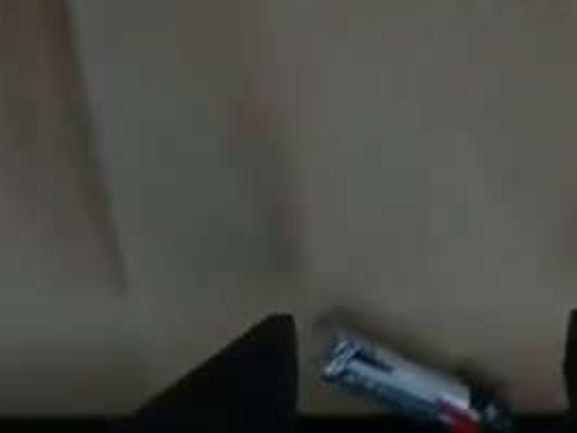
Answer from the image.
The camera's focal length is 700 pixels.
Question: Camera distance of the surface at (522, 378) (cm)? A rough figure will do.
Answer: 13 centimeters

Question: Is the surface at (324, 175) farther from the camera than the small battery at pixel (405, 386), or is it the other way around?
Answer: The small battery at pixel (405, 386)

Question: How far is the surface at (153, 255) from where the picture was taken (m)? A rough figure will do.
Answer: 0.11 meters

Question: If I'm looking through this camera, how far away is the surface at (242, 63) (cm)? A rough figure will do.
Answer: 9 centimeters

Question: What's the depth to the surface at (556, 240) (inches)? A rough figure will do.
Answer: 4 inches

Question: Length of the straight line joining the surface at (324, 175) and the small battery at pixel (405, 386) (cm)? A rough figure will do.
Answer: 5 centimeters

